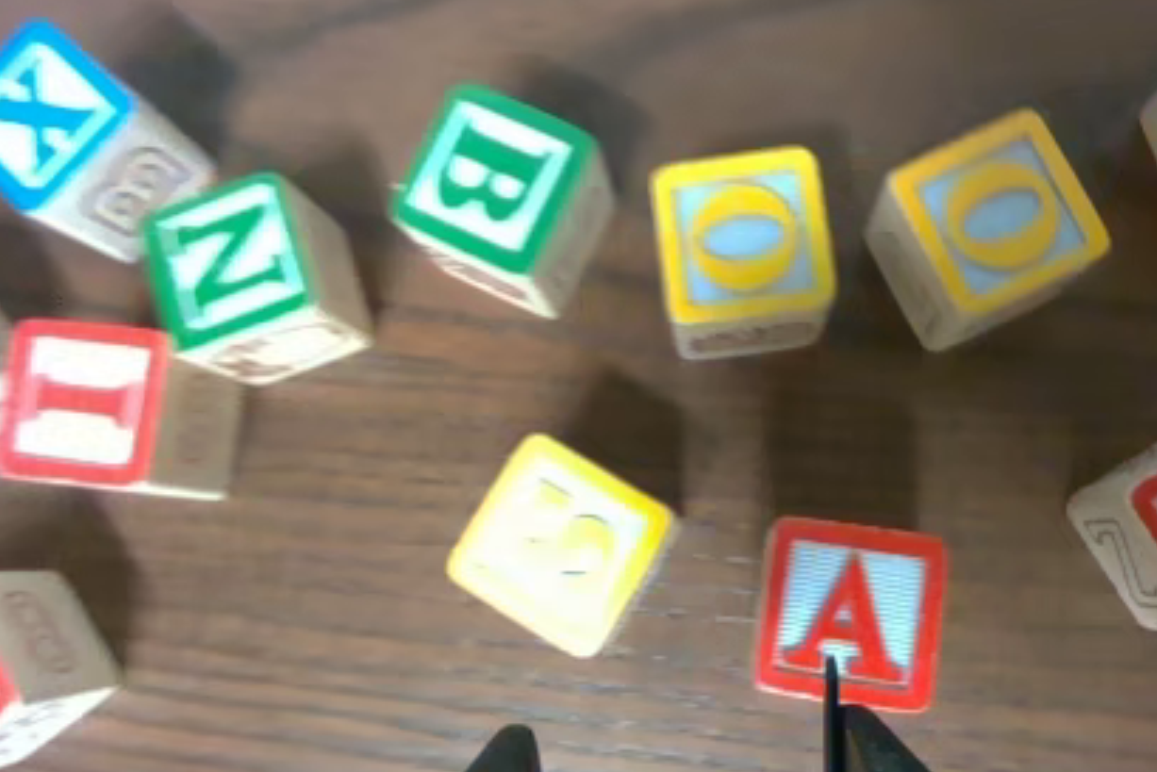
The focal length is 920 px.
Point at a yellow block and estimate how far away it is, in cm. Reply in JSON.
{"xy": [567, 538], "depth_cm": 15.9}
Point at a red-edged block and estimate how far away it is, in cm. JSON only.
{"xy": [855, 578], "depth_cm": 15.5}
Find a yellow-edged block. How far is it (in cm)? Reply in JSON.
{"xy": [736, 202], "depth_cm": 16.4}
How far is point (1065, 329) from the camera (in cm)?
18.8
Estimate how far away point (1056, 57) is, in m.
0.19
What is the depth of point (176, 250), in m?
0.17
